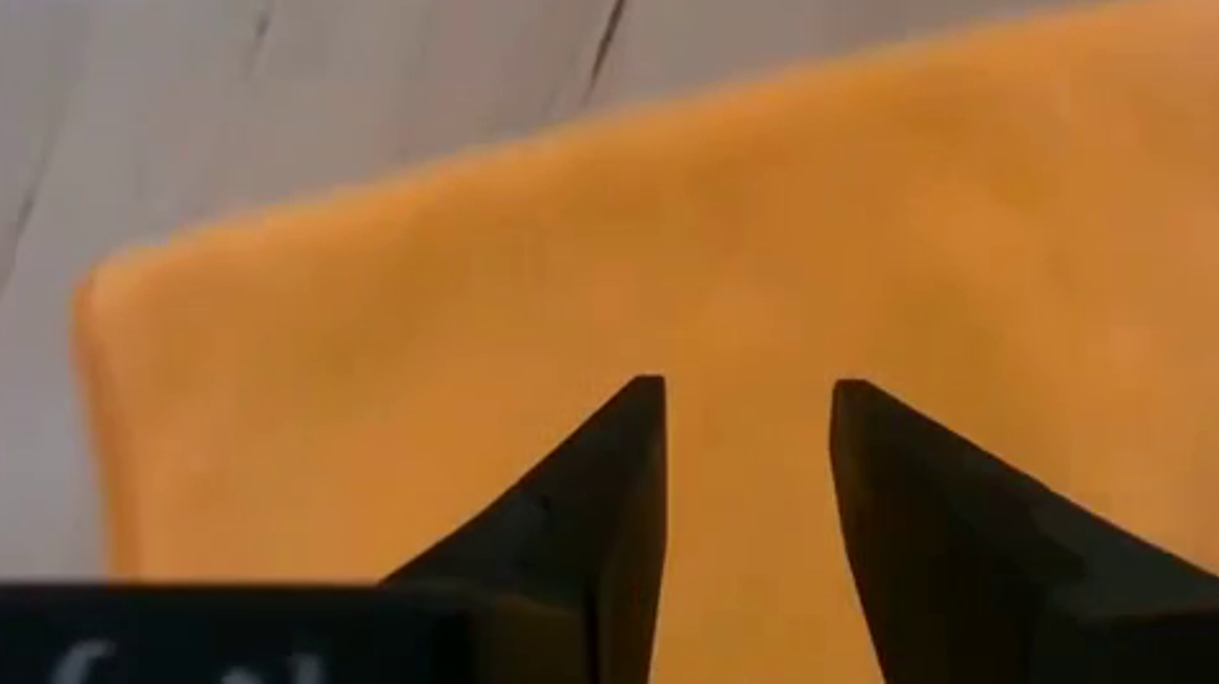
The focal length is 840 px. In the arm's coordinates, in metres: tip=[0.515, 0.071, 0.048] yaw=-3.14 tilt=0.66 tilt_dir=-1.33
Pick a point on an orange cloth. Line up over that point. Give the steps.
Orange cloth: at (1097, 219)
Going straight down, the gripper lands at: (769, 467)
Offset right in the picture ≈ 0.061 m
Offset up in the picture ≈ 0.044 m
Picture right, in the arm's axes = (cos(yaw), sin(yaw)) = (cos(-3.14), sin(-3.14)) = (-1.000, -0.002)
Picture up, in the arm's axes = (-sin(yaw), cos(yaw)) = (0.002, -1.000)
Move = offset right · picture right + offset up · picture up = 0.061 · (-1.000, -0.002) + 0.044 · (0.002, -1.000) = (-0.061, -0.044) m
New position = tip + move = (0.515, 0.071) + (-0.061, -0.044) = (0.454, 0.027) m
Length of the move = √((-0.061)² + (-0.044)²) = 0.075 m
Already lined up (within 0.02 m)? 0.075 ≥ 0.02, so no
